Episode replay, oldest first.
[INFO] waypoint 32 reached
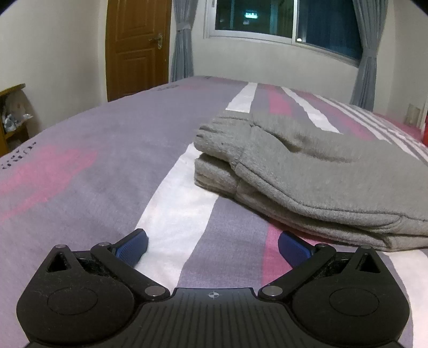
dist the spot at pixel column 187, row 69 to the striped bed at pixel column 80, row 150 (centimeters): 173
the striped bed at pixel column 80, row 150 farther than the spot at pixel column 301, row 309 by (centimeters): 19
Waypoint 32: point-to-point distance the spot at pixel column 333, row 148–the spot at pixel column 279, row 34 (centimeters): 192
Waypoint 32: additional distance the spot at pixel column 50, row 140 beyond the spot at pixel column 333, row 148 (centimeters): 4
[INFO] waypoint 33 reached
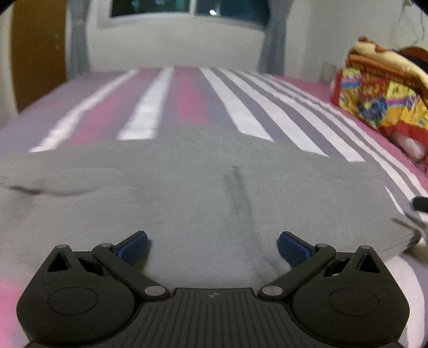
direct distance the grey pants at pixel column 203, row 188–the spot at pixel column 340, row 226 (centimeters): 15
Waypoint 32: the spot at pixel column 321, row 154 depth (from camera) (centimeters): 21
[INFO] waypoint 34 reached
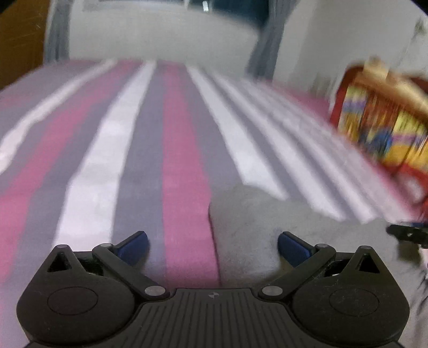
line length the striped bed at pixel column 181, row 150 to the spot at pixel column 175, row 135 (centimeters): 4
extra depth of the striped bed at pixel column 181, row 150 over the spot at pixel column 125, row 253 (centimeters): 14
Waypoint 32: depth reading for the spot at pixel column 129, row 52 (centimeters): 166
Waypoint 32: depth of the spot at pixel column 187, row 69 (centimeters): 163
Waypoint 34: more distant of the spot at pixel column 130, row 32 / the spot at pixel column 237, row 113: spot at pixel column 130, row 32
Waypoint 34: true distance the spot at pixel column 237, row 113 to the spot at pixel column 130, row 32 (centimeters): 149
